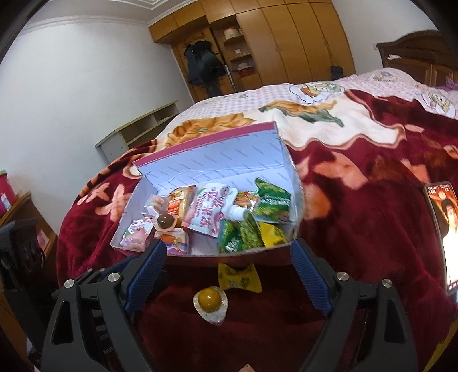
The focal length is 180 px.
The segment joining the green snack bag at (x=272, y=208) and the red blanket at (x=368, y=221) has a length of 10.9 cm.
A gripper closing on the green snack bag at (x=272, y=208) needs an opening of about 3.6 cm.
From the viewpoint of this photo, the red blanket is 13.8 cm away.
